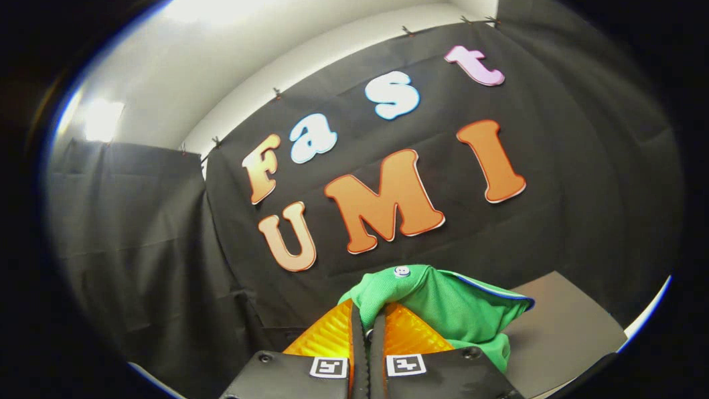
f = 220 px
(1) What distance separates point (247, 288) from the camera? In centimeters, please. A rough figure will do.
Solution: Measured from the camera, point (247, 288) is 107 cm away.
(2) Estimate how far from the lens point (349, 154) is. In centimeters, please. A rough figure will do.
Solution: From the viewpoint of this photo, point (349, 154) is 90 cm away.
(3) Does the camera see point (354, 234) from a shorter distance than point (501, 231)? (yes/no)
Solution: No
(4) What's the as-the-crow-flies distance from point (410, 55) to point (354, 234)? In centimeters, please. A rough figure will do.
Solution: The direct distance between point (410, 55) and point (354, 234) works out to 102 cm.
(5) How far does the camera sit from point (410, 55)? In centimeters, please. A rough figure will do.
Solution: Judging by eye, point (410, 55) is 81 cm from the camera.
